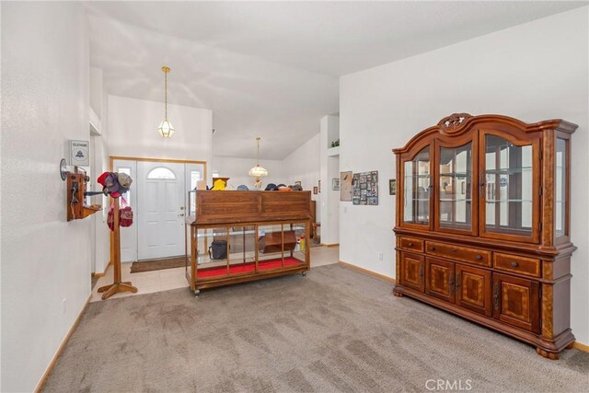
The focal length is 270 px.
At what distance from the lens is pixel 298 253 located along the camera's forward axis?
15.7 ft

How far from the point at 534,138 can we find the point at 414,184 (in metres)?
1.35

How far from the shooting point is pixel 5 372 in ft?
5.06

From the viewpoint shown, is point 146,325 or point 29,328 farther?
point 146,325

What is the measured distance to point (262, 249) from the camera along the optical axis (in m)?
4.38

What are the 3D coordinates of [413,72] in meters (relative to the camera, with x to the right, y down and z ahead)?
(1.79, -1.86, 4.10)

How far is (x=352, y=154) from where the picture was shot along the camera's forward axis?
17.0 ft

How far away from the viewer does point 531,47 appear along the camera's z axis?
2.94 metres

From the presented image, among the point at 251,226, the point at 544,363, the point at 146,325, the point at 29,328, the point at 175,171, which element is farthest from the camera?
the point at 175,171

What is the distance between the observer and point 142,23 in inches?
134

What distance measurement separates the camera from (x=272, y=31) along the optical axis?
3479 millimetres

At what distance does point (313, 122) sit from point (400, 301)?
567cm

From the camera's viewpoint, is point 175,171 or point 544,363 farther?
point 175,171

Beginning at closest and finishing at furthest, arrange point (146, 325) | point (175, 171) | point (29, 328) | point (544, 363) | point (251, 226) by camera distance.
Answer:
point (29, 328), point (544, 363), point (146, 325), point (251, 226), point (175, 171)

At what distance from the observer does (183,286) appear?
13.8ft

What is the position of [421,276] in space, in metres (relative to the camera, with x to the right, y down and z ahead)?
(1.59, 1.00, 3.44)

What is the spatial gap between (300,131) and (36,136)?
7.14 meters

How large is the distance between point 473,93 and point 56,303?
16.2 feet

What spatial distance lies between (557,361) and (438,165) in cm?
209

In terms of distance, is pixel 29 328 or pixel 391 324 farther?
pixel 391 324

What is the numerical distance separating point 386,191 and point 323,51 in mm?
2367

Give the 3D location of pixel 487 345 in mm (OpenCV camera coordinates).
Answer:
(1803, 1394, 2561)

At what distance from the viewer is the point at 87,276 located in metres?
3.60
